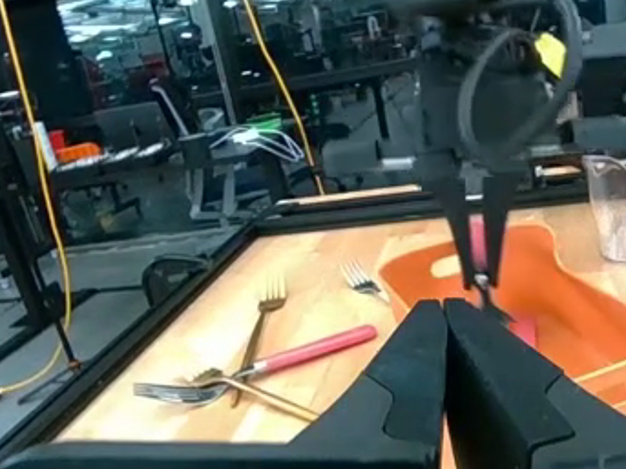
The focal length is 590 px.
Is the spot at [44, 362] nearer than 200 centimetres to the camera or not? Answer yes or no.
no
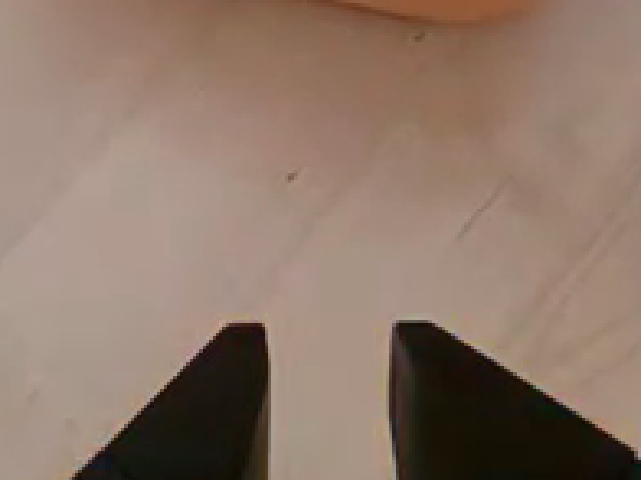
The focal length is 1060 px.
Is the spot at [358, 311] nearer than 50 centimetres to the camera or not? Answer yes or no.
yes
